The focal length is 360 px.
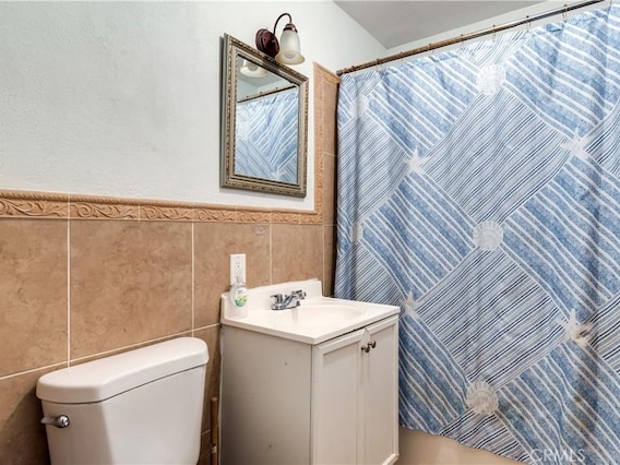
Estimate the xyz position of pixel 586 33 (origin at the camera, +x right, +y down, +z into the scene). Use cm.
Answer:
(105, -75, 134)

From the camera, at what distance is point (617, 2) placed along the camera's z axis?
1290mm

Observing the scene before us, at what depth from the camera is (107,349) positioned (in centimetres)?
109

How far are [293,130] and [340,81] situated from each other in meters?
0.53

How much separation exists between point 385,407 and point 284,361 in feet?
1.99

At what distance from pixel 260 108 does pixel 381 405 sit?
53.9 inches

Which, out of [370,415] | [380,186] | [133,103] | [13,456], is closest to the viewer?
[13,456]

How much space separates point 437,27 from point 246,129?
157 cm

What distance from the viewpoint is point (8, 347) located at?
2.99ft

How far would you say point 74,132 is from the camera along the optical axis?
103cm

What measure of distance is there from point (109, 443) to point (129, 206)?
643 mm

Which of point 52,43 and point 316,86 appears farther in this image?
point 316,86

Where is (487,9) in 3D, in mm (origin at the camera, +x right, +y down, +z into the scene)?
(1037, -1303, 2084)

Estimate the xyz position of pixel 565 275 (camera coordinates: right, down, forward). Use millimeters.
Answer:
(977, 164, 1352)

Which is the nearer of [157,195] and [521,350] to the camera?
[157,195]

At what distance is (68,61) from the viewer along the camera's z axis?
3.33 ft

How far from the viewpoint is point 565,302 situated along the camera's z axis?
135 centimetres

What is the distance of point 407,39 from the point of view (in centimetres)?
242

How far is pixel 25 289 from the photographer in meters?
0.94

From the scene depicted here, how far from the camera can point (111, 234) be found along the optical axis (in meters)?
1.10

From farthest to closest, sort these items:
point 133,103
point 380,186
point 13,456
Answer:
point 380,186, point 133,103, point 13,456

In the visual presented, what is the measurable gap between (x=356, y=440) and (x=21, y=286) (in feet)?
3.90

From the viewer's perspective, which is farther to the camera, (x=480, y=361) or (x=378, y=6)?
(x=378, y=6)
